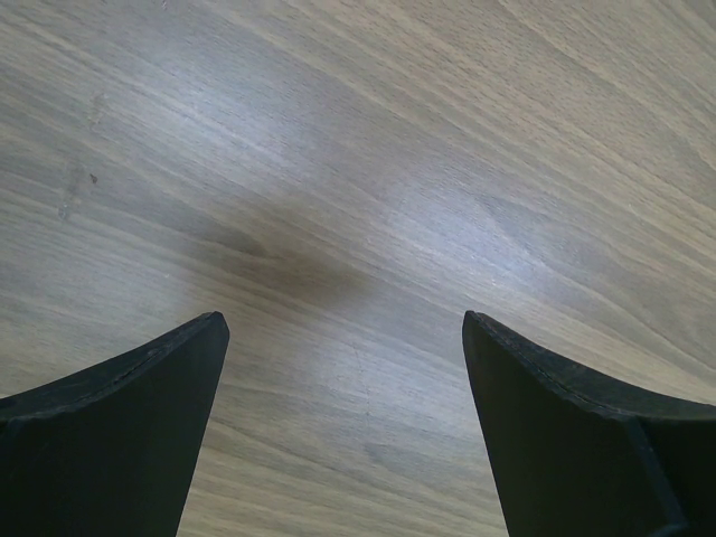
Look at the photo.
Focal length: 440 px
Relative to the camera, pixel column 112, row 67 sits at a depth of 16.7 centimetres.
